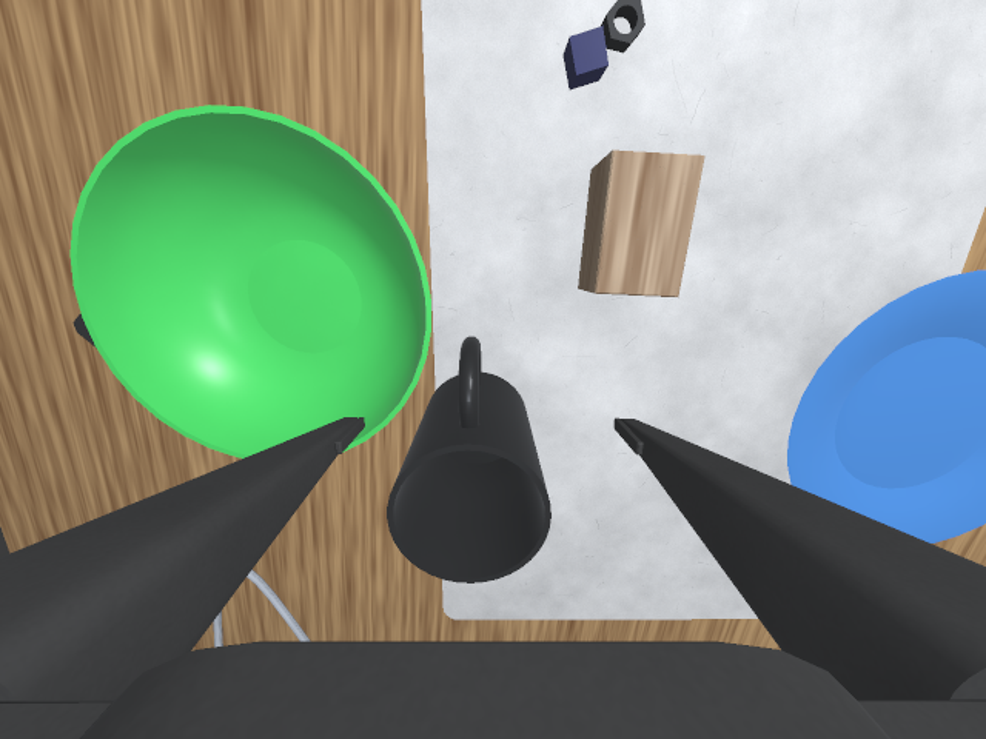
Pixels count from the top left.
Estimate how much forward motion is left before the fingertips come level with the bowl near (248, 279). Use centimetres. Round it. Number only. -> 12
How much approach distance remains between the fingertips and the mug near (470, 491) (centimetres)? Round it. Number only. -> 10
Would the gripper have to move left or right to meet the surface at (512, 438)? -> right
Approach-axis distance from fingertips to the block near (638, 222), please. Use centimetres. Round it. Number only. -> 8
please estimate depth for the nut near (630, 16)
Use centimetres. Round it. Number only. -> 20
